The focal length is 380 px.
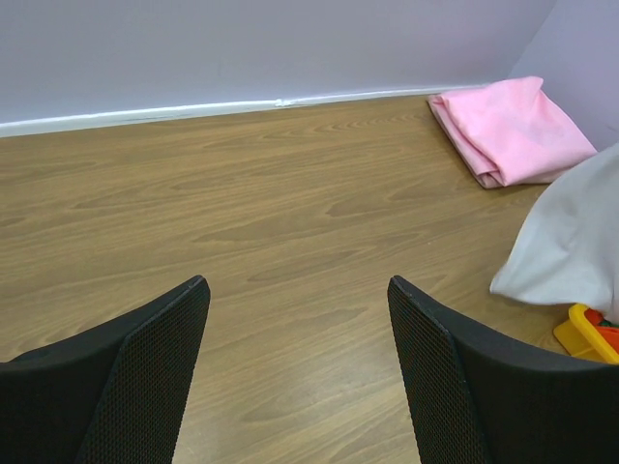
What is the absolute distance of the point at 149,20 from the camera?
0.499 meters

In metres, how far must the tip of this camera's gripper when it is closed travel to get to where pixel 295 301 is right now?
0.318

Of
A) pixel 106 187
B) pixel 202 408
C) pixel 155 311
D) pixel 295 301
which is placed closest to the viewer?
pixel 155 311

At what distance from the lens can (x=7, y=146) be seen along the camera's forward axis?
1.662 ft

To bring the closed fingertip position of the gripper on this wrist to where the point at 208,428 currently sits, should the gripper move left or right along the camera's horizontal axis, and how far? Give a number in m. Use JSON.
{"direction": "left", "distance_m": 0.094}

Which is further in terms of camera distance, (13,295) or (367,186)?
(367,186)

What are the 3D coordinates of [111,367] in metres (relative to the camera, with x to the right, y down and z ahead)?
(-0.042, 0.028, 0.079)

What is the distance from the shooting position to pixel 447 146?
0.699 meters

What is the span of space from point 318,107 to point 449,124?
0.777ft

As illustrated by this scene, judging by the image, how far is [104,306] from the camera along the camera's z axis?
412mm

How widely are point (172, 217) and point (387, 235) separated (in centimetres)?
29.7

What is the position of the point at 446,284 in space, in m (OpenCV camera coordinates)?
(0.185, 0.066, 0.520)

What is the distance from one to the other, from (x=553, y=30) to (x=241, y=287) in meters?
0.817

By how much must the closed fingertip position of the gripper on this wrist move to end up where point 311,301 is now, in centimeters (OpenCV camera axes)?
(0.6, 6.0, 31.6)

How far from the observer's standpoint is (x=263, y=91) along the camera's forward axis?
659mm

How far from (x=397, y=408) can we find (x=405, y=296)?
341 millimetres

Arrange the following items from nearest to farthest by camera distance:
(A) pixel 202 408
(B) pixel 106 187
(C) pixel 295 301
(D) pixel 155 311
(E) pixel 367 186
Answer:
(D) pixel 155 311, (A) pixel 202 408, (C) pixel 295 301, (B) pixel 106 187, (E) pixel 367 186

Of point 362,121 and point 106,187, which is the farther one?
point 362,121

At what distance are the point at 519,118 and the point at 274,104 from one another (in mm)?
458

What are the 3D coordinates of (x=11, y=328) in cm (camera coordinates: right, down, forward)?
(-30.6, 9.3, 38.0)

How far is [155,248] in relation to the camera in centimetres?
46.3

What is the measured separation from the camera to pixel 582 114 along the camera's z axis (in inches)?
29.66

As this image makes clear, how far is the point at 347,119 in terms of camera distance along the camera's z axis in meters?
0.685

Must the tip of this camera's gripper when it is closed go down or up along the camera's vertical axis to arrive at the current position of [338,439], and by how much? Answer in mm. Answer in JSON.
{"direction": "down", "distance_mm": 188}

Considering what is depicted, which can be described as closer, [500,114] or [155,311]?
[155,311]

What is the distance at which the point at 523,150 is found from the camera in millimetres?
645

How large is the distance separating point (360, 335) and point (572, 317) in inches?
10.41
